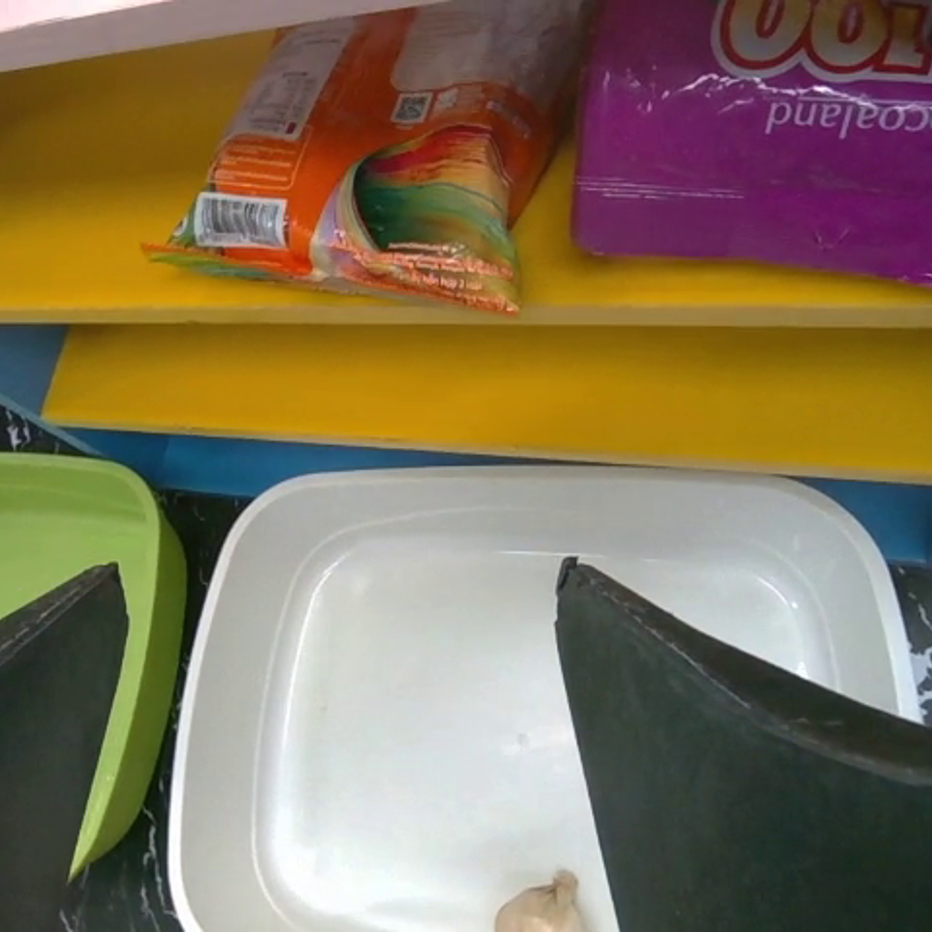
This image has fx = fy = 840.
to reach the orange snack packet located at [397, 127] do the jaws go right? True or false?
true
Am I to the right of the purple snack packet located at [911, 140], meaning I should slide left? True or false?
false
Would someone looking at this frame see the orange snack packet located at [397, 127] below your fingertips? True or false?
false
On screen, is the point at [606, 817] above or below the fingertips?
below
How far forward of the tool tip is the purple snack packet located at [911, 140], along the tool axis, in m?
~0.097 m
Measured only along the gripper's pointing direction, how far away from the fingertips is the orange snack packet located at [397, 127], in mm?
~176 mm
